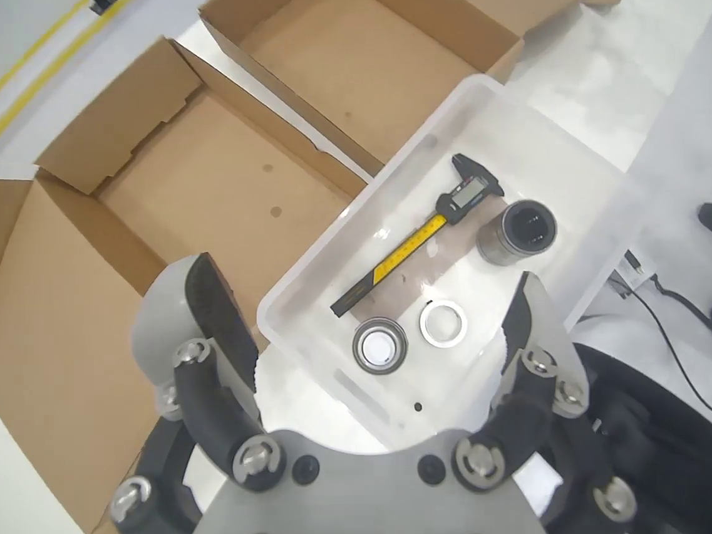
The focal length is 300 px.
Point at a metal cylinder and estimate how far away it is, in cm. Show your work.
Pixel: (526, 229)
Edge pixels: (506, 208), (525, 257)
Span in the image = sqrt((525 - 506)^2 + (257 - 208)^2) = 53 px
Actual span ≈ 4.6 cm
Depth = focal length * actual span / span in the image = 300 * 4.6 / 53 = 26.0 cm
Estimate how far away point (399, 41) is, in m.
0.391
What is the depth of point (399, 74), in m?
0.381
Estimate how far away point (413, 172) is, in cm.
32.4
